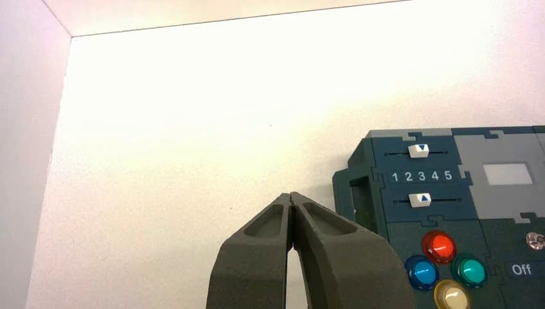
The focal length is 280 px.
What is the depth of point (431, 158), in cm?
31.8
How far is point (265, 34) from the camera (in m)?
0.51
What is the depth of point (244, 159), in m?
0.41
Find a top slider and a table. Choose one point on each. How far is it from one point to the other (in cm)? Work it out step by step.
Top slider: pixel (418, 150), depth ≈ 31.0 cm
Table: pixel (161, 161), depth ≈ 41.5 cm
Difference across the image ≈ 32.8 cm
Depth difference = 41.5 - 31.0 = 10.5 cm
Distance = √(difference across the image² + depth difference²) = √(32.8² + 10.5²) = 34.4 cm
